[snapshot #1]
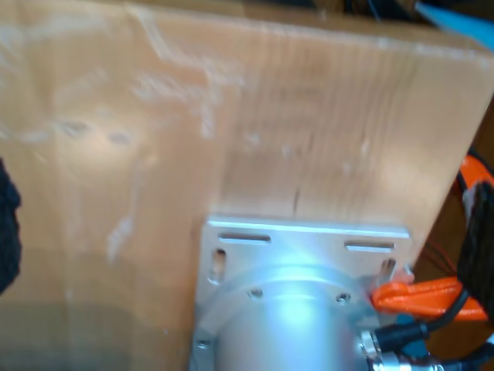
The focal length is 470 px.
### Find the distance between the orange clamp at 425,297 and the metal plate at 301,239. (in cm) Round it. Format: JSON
{"estimate_cm": 9}

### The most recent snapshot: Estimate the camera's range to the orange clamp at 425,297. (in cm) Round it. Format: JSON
{"estimate_cm": 29}

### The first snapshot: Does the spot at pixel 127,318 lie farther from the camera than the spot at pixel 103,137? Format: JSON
{"estimate": true}

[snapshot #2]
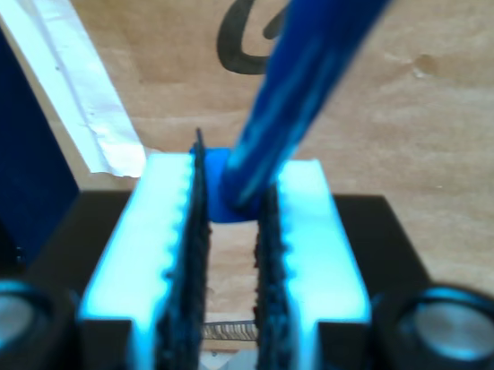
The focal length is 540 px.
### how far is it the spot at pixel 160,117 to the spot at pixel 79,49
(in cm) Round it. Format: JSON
{"estimate_cm": 6}

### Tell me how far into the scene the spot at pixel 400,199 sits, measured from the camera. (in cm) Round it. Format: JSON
{"estimate_cm": 37}

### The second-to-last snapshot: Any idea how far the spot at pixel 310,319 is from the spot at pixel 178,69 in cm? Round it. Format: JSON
{"estimate_cm": 16}

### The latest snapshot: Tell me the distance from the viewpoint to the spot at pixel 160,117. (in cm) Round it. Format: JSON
{"estimate_cm": 35}

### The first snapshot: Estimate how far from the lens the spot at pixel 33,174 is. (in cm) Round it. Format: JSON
{"estimate_cm": 25}

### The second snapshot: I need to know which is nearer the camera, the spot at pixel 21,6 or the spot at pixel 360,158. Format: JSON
{"estimate": "spot at pixel 21,6"}

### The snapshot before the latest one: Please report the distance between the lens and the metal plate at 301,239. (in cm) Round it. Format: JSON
{"estimate_cm": 27}

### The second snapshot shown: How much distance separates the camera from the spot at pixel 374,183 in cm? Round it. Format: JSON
{"estimate_cm": 37}

